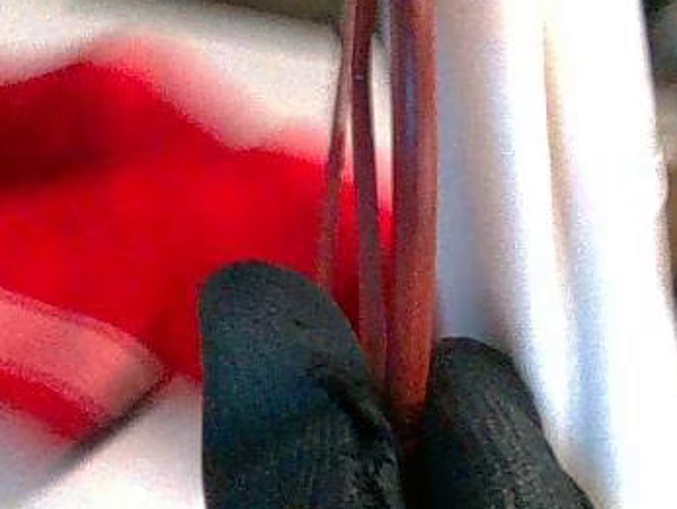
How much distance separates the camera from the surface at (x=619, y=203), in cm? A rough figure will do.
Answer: approx. 10cm
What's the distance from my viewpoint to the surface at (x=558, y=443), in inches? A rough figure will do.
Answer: approx. 4in
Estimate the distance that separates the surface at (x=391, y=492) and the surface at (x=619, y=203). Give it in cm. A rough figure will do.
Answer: approx. 5cm
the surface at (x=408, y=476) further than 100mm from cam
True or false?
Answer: false
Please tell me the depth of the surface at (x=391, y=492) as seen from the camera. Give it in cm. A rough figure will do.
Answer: approx. 6cm
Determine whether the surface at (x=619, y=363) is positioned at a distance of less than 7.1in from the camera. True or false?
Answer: true
